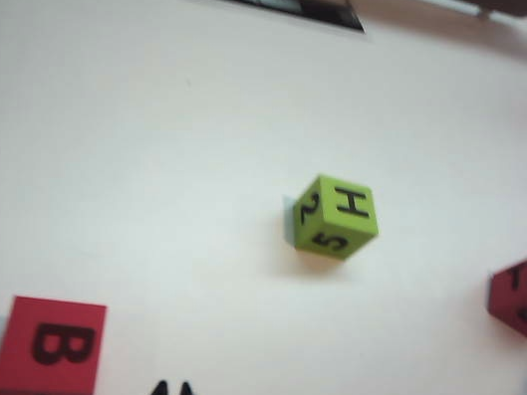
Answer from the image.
Distance of the lime green block seen at 335,217 from the lens?
Options: 7.2 inches | 14.4 inches | 28.6 inches | 56.9 inches
Answer: 14.4 inches
The lime green block seen at 335,217 — how wide is it in reality?
Options: 1.7 inches | 2.9 inches | 5.1 inches | 1.0 inches
Answer: 2.9 inches
If you stretched a string from the red block seen at 52,342 straight to the lime green block seen at 335,217, how long would it be?
Options: 4.2 inches | 43.4 inches | 19.9 inches | 9.1 inches
Answer: 9.1 inches
From the camera, how far is the red block seen at 52,342?
Options: 6.1 inches | 9.5 inches
Answer: 9.5 inches
